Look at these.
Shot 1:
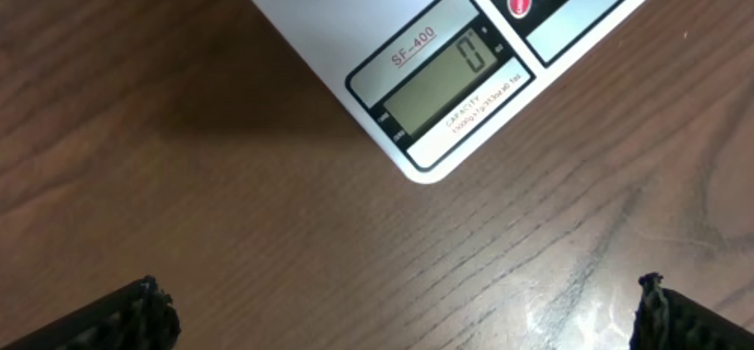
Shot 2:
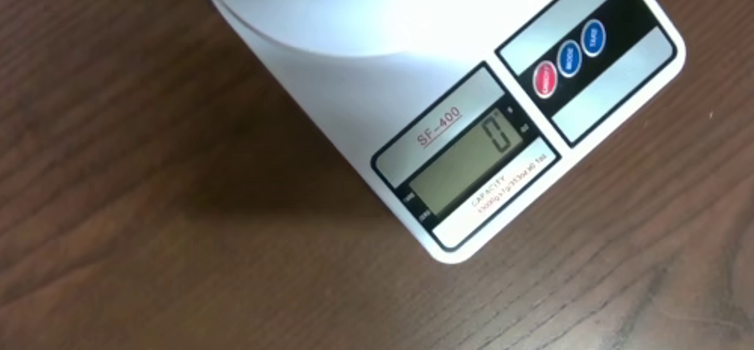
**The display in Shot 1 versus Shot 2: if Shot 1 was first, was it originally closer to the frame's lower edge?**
No.

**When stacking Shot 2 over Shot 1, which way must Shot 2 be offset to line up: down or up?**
Up.

